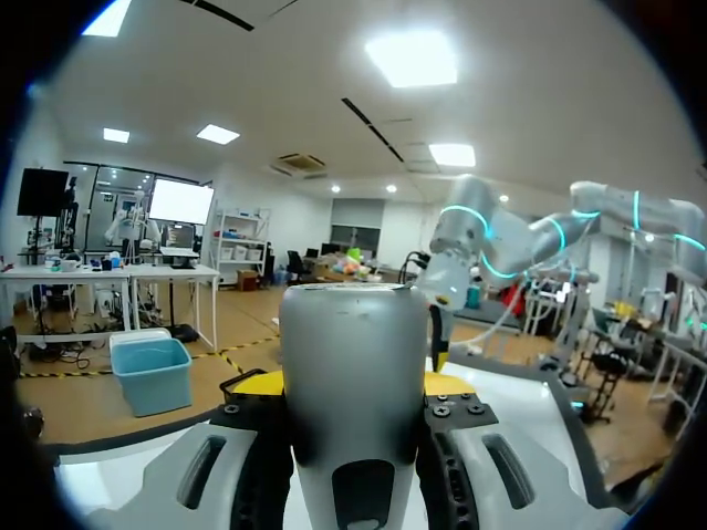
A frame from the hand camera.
For the probe at (353,343) versus the spot at pixel (345,153), closer to the camera is the probe at (353,343).
For the spot at pixel (485,144) versus the spot at pixel (365,188), closer to the camera is the spot at pixel (485,144).
For the spot at pixel (214,260) versus the spot at pixel (303,116), closer to the camera is the spot at pixel (303,116).
For the spot at pixel (366,110) versus the spot at pixel (324,149), closer to the camera is the spot at pixel (366,110).
The Euclidean distance from the spot at pixel (324,149) to the probe at (353,343) measures 387 cm.
